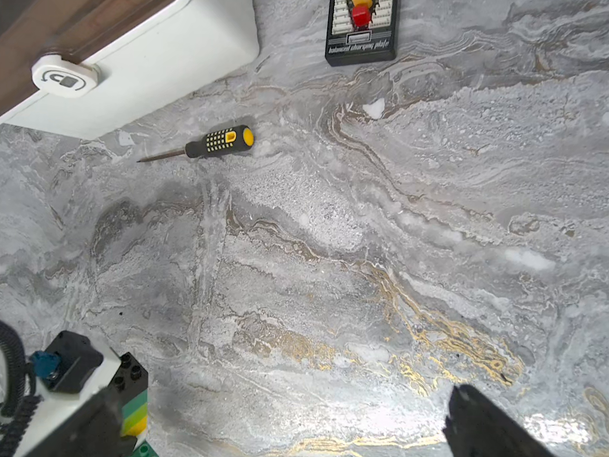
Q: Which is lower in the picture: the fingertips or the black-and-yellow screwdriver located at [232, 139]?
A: The fingertips are lower in the picture.
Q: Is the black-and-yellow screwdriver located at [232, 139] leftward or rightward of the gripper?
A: Left, judging by the image.
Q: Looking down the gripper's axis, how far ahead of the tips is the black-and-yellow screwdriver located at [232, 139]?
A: 30.7 centimetres forward.
